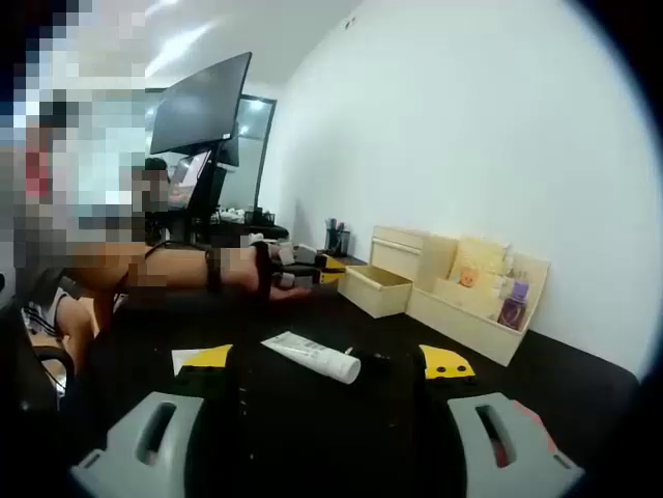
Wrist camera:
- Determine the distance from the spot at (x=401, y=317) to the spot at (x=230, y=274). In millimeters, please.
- approximately 284 millimeters
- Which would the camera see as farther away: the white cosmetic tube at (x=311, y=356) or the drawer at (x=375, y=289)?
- the drawer
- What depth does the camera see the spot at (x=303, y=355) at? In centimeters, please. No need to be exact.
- approximately 20 centimeters
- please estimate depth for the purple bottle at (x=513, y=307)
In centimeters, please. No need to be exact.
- approximately 23 centimeters
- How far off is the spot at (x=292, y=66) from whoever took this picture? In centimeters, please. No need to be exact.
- approximately 170 centimeters
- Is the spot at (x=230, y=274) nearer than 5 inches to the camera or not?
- no
